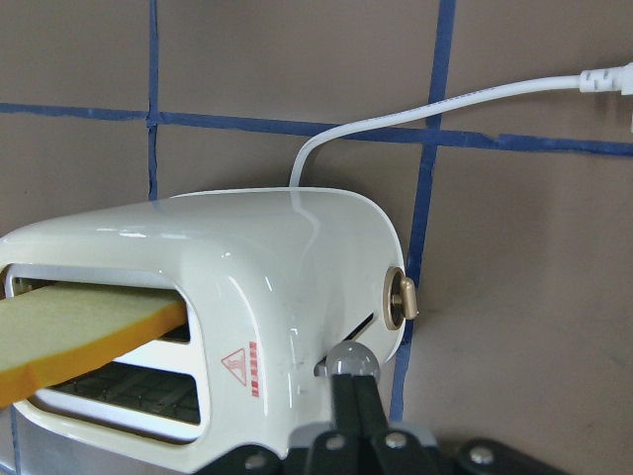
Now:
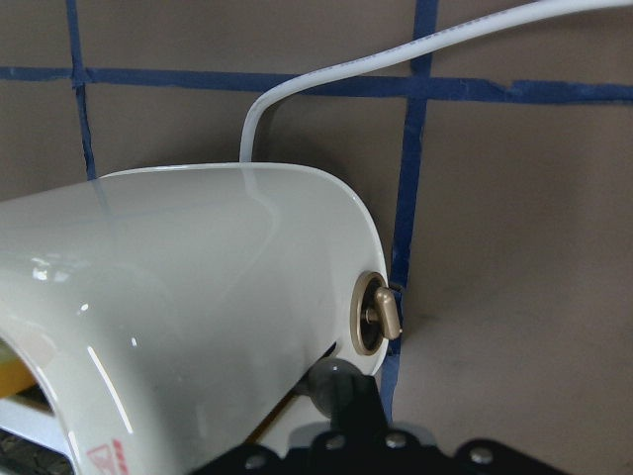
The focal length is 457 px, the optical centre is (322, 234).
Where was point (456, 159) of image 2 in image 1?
[458, 189]
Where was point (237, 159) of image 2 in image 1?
[288, 185]
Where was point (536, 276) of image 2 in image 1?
[517, 276]
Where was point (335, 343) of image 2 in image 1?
[372, 314]
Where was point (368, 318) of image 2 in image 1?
[393, 301]
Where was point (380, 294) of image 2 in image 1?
[404, 282]
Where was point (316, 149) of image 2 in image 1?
[351, 180]
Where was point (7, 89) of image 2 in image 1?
[83, 125]
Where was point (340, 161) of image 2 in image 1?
[369, 189]
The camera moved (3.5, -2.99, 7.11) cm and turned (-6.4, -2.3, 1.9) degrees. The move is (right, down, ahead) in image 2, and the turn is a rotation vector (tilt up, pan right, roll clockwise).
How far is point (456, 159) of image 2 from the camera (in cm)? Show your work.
Same point in image 1: (458, 189)
Lens distortion: small
With the camera's turn undone = (458, 189) rotated by (6.4, 2.3, -1.9) degrees = (478, 131)
Disparity in y = 131 - 159 = -28 px
Pixels from centre = 131 - 234 = -103 px
Depth = (focal length * move down - pixels from centre * move ahead) / disparity = (457 * (-2.99) - (-103) * 7.11) / (-28) = (-1366.43 - (-732.33)) / (-28) = -634.1 / (-28) = 22.6 cm
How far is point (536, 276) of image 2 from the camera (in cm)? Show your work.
Same point in image 1: (517, 276)
Lens distortion: small
With the camera's turn undone = (517, 276) rotated by (6.4, 2.3, -1.9) degrees = (539, 218)
Disparity in y = 218 - 276 = -58 px
Pixels from centre = 218 - 234 = -16 px
Depth = (focal length * move down - pixels from centre * move ahead) / disparity = (457 * (-2.99) - (-16) * 7.11) / (-58) = (-1366.43 - (-113.76)) / (-58) = -1252.67 / (-58) = 21.6 cm
